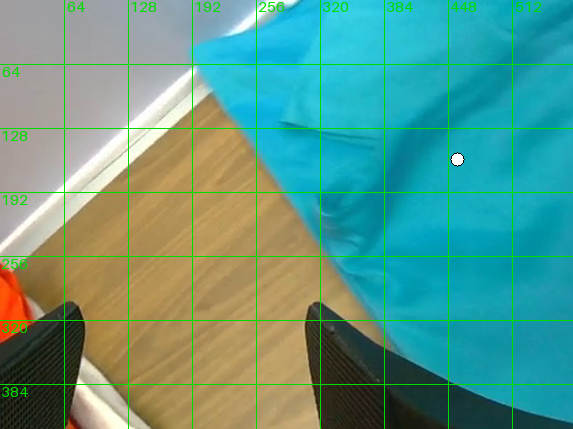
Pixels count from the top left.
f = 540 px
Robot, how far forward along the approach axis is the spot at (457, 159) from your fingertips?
15.2 cm
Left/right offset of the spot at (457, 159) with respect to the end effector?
14.5 cm right
